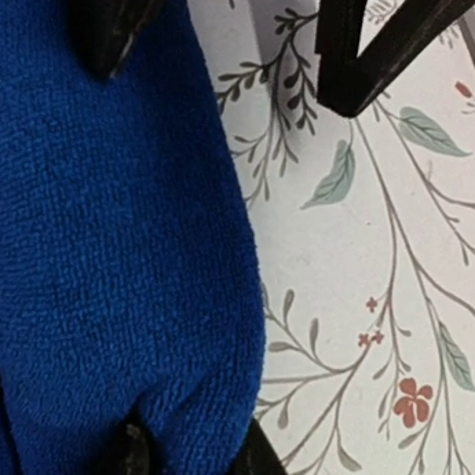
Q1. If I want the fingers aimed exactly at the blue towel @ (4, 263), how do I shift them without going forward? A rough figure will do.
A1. 4 centimetres left / 4 centimetres up.

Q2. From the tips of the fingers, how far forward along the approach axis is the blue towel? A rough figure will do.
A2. Roughly 1 centimetre.

